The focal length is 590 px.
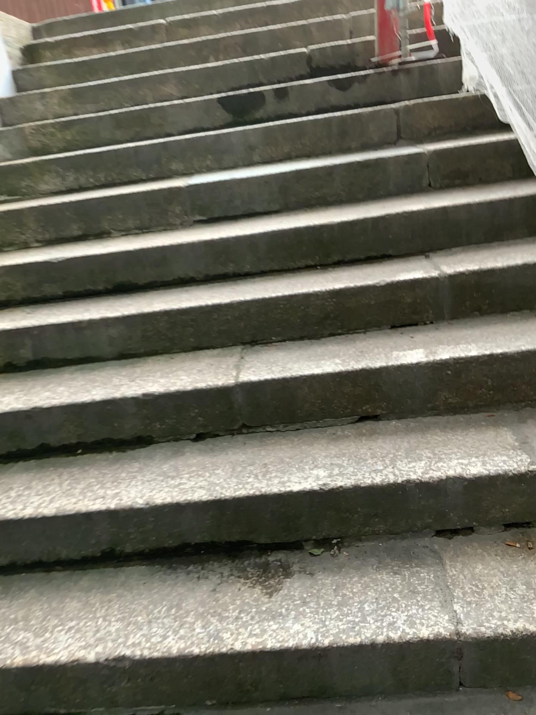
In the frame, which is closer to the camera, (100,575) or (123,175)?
(100,575)

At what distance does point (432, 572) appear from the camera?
1.48 m

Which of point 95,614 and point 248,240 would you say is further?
point 248,240

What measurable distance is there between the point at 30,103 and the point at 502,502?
3.45 meters

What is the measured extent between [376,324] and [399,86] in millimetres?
1703

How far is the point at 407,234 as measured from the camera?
229 cm

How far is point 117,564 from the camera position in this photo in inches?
65.5

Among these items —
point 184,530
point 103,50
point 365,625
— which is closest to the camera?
point 365,625

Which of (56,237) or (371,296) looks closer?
(371,296)

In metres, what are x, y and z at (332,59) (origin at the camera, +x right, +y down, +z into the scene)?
(0.37, -1.66, 3.39)

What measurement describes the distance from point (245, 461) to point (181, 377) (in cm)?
40

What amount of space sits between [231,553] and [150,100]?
2.75m

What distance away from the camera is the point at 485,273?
202 centimetres

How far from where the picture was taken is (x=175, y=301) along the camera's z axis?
2.21m

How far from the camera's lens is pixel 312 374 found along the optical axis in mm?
1834

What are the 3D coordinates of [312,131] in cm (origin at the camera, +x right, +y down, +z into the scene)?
(22, -105, 286)

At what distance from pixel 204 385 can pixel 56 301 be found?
2.99ft

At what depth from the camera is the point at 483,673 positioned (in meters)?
1.32

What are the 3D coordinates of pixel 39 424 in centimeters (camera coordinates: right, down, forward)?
(-73, 24, 191)

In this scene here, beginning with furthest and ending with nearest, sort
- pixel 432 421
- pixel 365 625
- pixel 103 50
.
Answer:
pixel 103 50 → pixel 432 421 → pixel 365 625

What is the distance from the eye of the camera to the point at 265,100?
129 inches

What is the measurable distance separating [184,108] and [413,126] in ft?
4.24

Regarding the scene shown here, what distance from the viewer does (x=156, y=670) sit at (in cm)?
138
